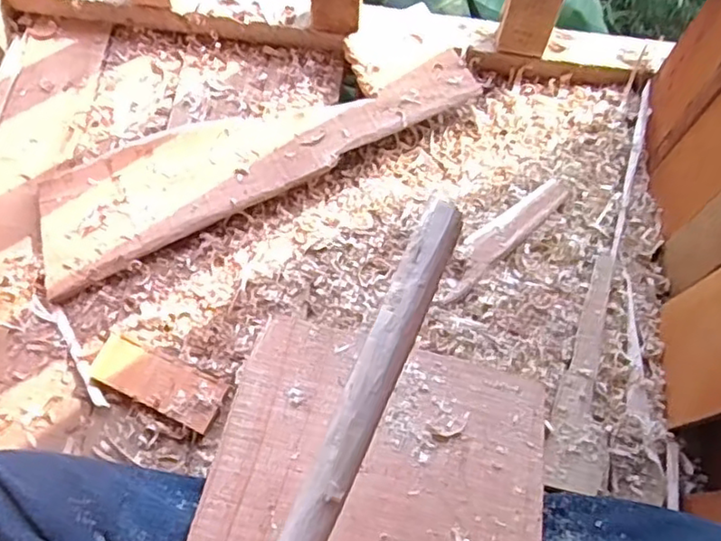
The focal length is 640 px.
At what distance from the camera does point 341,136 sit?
2.136 feet

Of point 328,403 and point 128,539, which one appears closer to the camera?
point 128,539

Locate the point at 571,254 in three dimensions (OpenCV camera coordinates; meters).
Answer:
(0.207, -0.016, 0.630)

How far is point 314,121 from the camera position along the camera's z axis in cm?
65.5

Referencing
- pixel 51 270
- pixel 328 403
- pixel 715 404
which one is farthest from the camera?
pixel 51 270

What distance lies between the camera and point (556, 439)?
55.1cm

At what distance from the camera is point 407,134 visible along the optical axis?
696 millimetres

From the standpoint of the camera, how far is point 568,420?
55.5 cm

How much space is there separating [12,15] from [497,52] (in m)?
0.56

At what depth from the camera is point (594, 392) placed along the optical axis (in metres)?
0.57

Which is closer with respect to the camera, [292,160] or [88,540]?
[88,540]

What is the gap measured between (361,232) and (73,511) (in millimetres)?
378

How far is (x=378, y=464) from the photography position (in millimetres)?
385

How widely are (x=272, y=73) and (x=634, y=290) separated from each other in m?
0.44

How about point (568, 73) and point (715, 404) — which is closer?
point (715, 404)

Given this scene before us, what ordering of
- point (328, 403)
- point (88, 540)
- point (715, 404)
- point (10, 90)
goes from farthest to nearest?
point (10, 90) → point (715, 404) → point (328, 403) → point (88, 540)

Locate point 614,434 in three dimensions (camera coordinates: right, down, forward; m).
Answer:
(0.220, 0.142, 0.554)

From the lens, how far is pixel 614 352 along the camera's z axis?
22.88 inches

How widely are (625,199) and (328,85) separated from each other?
337mm

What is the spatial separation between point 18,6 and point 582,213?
65.5 centimetres

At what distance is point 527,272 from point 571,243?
0.06 m

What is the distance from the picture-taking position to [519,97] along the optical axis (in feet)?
2.34

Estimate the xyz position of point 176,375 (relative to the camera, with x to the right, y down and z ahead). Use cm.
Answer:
(-16.3, 9.4, 57.5)
